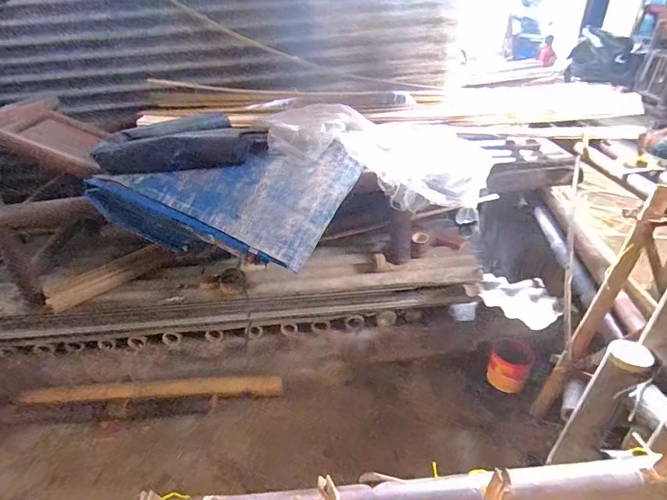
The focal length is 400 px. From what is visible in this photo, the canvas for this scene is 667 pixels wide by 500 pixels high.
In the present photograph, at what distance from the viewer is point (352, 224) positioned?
1567mm

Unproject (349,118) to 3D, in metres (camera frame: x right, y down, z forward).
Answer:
(0.054, -0.451, 1.361)

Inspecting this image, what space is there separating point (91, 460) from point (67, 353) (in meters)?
0.420

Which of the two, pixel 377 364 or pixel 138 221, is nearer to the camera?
pixel 138 221

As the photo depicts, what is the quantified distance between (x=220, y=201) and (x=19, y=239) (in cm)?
94.6

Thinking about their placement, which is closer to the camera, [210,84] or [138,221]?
[138,221]

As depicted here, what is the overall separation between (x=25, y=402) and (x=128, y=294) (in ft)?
2.042

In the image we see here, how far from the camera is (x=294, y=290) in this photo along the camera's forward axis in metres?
1.524

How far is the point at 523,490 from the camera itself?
465 millimetres

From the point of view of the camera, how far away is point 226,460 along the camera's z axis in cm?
139.4

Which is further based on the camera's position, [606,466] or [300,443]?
[300,443]

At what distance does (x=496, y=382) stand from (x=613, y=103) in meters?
1.259

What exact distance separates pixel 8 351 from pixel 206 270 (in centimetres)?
81.5

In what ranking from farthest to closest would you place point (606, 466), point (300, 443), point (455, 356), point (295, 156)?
1. point (455, 356)
2. point (300, 443)
3. point (295, 156)
4. point (606, 466)

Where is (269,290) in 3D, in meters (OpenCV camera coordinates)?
(-0.246, 0.154, 1.500)

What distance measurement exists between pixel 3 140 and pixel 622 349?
6.822 feet

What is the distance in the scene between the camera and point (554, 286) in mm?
1972

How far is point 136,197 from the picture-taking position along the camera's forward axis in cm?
128.2

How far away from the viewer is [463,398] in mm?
1582

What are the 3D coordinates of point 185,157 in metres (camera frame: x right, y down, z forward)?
(-0.482, -0.299, 1.274)

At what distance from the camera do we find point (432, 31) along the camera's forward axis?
72.89 inches

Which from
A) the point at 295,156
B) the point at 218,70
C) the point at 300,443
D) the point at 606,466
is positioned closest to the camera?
the point at 606,466

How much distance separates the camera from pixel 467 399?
5.168 ft
